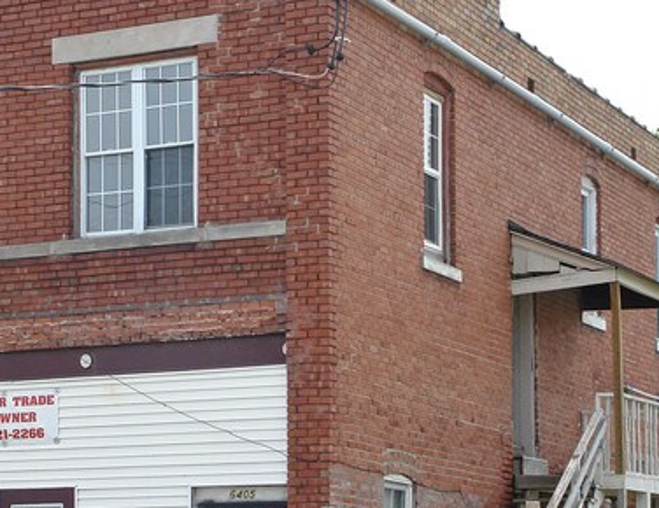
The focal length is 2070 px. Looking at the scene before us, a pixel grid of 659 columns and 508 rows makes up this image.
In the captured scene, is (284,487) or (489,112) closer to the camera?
(284,487)

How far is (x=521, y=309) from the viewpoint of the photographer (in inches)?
925

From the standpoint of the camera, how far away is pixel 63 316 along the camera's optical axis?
63.6 ft

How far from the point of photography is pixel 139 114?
63.9 feet

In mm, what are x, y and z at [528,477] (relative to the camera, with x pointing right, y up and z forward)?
(2178, -2455, 22899)

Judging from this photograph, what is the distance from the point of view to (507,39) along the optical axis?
926 inches

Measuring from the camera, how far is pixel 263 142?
1880 centimetres

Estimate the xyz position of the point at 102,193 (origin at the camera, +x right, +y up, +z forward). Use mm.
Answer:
(-2162, 578, 19616)

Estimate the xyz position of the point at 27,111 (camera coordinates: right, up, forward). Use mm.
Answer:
(-2916, 1382, 19815)

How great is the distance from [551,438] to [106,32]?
767 cm

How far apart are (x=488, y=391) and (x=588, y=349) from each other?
3.42 m

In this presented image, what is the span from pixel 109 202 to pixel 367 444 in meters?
3.36

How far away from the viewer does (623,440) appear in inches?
862

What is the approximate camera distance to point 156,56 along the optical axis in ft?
63.8

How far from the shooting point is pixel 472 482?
2174 cm

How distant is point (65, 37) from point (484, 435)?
6295 mm

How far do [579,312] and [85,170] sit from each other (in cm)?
770

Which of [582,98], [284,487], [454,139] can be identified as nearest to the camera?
[284,487]

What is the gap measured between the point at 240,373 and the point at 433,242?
3457mm

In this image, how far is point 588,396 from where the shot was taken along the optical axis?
25.3 metres

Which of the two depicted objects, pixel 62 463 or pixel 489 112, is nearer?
pixel 62 463

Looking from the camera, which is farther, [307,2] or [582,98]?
[582,98]

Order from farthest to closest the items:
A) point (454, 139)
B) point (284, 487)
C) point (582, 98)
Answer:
point (582, 98), point (454, 139), point (284, 487)
